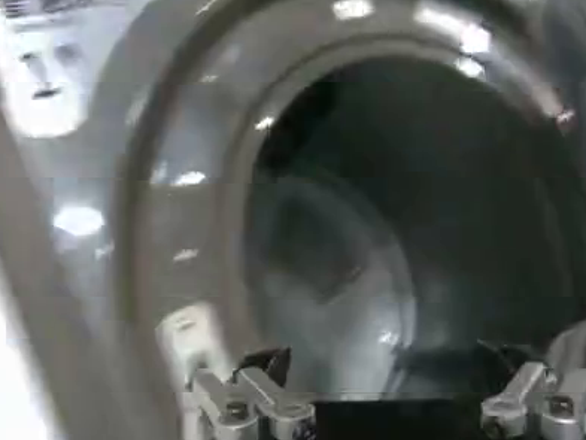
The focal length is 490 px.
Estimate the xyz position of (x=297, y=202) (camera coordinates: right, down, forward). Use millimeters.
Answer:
(5, -14, 408)

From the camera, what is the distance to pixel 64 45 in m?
0.368

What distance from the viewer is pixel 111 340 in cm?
33.4

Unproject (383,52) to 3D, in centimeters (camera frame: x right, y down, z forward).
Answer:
(8.0, -14.5, 42.8)

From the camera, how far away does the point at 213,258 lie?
347 mm

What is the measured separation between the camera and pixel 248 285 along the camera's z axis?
0.352 metres

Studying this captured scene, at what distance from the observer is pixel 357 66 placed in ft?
1.395

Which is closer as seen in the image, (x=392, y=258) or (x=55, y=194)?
(x=55, y=194)

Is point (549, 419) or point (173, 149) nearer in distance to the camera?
point (549, 419)

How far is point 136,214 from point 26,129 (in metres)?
0.090

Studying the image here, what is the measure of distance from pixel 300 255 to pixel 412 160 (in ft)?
0.448

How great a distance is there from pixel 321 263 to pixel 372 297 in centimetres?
5.9

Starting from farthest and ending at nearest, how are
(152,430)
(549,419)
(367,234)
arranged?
(367,234) → (152,430) → (549,419)

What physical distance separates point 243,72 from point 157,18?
7.2cm

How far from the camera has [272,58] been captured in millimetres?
403

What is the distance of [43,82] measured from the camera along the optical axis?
0.360 metres

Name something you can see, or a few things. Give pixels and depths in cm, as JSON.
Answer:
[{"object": "dark drum", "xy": [409, 217], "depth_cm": 44.4}]

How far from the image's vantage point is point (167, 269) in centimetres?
33.9
